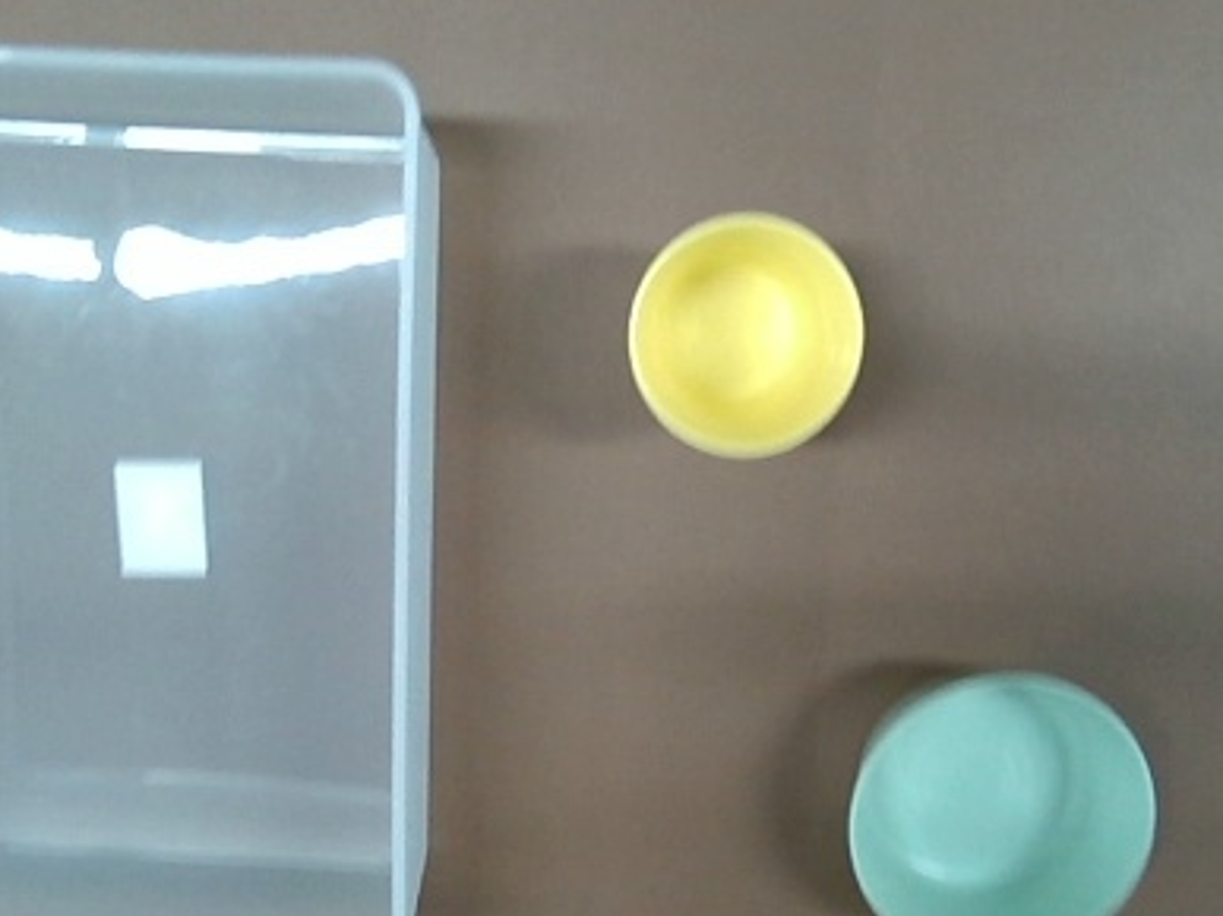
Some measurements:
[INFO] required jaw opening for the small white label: 3.5 centimeters
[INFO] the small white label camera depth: 49.6 centimeters
